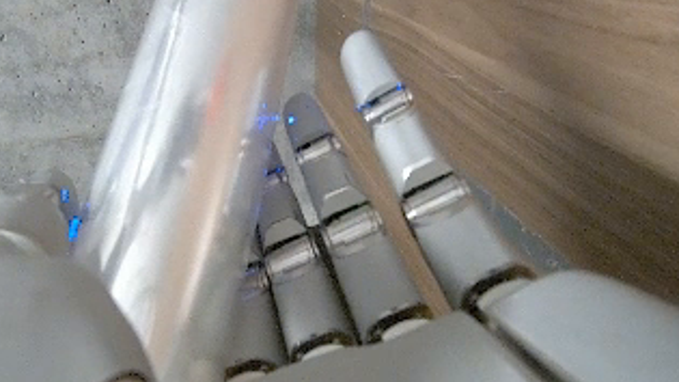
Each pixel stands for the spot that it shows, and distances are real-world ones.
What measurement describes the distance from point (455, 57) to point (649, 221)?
7.39 inches

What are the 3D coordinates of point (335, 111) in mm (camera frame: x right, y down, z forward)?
(-13, -104, 716)

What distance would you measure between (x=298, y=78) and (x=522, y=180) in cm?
53.9

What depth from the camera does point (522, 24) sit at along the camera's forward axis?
31.9cm

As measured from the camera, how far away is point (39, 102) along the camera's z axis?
0.68 meters

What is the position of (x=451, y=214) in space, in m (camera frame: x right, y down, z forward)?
(0.023, 0.005, 0.113)

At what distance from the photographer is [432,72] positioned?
42.8 centimetres

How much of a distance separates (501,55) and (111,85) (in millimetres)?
583

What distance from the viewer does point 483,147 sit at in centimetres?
36.6

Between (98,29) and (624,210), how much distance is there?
67.5cm

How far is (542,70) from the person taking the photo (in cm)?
30.7

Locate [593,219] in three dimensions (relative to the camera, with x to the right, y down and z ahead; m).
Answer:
(0.126, 0.015, 0.276)

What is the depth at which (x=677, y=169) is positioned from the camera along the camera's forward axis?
233mm

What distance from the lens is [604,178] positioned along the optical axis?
269mm

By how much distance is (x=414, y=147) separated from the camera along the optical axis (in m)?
0.13

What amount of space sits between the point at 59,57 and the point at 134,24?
0.399 ft

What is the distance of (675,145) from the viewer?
0.23 m
